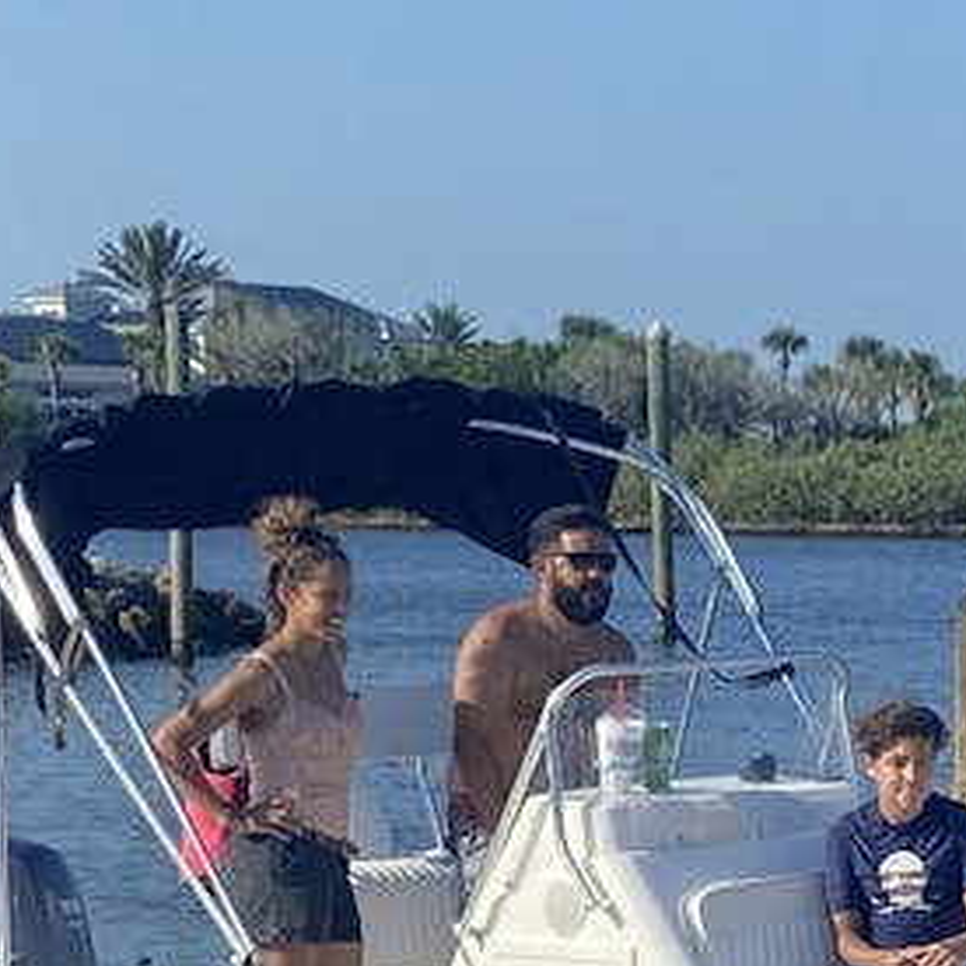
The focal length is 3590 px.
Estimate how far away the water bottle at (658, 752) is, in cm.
999.2
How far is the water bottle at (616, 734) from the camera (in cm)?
988.3
